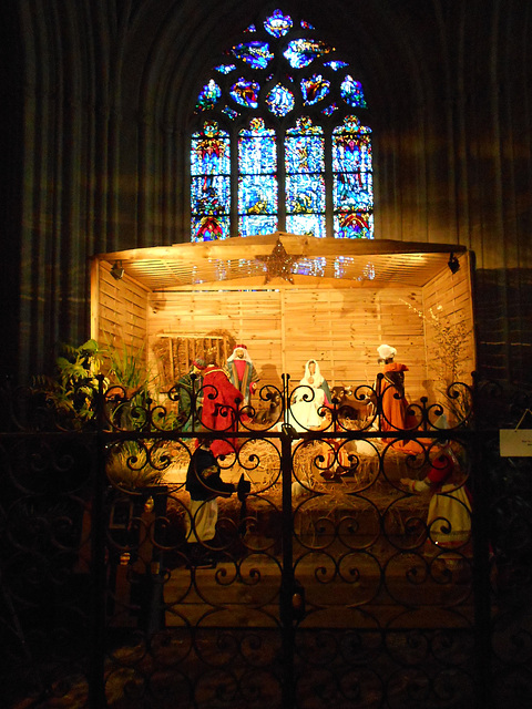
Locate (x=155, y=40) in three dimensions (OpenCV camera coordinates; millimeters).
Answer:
(-2051, -5843, 10062)

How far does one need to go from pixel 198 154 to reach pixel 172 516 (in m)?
7.66

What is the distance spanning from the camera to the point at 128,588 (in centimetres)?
445

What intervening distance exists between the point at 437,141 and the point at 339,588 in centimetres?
809

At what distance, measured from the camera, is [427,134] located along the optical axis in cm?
984

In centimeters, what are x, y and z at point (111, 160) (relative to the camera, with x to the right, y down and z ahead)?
(-269, -338, 940)

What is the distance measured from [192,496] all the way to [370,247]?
4248mm

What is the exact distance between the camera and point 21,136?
8195mm

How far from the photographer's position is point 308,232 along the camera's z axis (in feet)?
35.0

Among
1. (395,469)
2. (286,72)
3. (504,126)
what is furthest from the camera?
(286,72)

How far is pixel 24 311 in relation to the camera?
25.5 feet

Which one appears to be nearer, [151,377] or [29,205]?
[29,205]

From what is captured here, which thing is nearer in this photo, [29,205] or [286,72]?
[29,205]

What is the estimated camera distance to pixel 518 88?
920 cm

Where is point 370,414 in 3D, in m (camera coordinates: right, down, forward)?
(1.76, 1.01, 9.07)

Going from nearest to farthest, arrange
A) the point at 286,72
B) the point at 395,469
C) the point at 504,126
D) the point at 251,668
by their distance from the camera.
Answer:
the point at 251,668 → the point at 395,469 → the point at 504,126 → the point at 286,72

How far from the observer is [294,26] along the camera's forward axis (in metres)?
11.1

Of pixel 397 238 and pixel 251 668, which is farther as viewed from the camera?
pixel 397 238

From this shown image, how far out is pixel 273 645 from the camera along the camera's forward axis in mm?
4008

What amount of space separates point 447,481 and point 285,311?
5.11 meters

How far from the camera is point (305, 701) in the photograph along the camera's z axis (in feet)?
11.0

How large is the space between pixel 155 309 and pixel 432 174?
5533mm

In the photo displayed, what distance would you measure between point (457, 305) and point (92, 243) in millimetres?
5893
